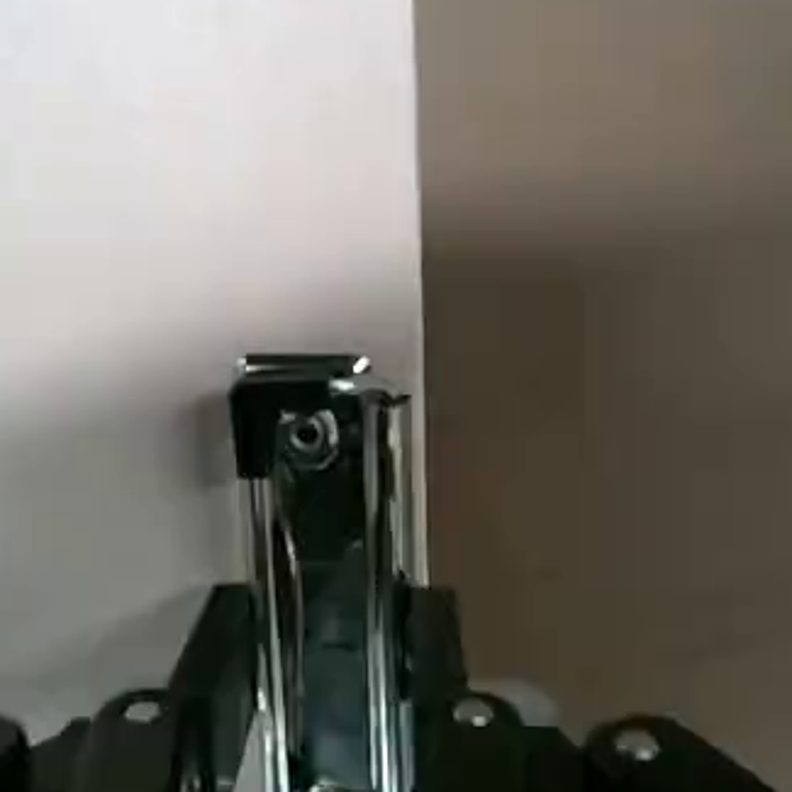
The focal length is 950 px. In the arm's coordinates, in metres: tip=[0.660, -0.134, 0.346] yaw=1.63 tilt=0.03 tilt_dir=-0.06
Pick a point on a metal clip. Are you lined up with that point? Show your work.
Metal clip: pixel (320, 588)
Spot straight below the gripper: (336, 636)
Gap right in the picture ≈ -0.002 m
Gap up in the picture ≈ 0.010 m
Picture right, in the arm's axes = (cos(yaw), sin(yaw)) = (cos(1.63), sin(1.63)) = (-0.059, 0.998)
Picture up, in the arm's axes = (-sin(yaw), cos(yaw)) = (-0.998, -0.059)
Move = gap right · picture right + gap up · picture up = -0.002 · (-0.059, 0.998) + 0.010 · (-0.998, -0.059) = (-0.010, -0.003) m
New position = tip + move = (0.660, -0.134) + (-0.010, -0.003) = (0.650, -0.137) m
Length of the move = √((-0.010)² + (-0.003)²) = 0.010 m
Lined up (within 0.02 m)? 0.010 < 0.02, so yes
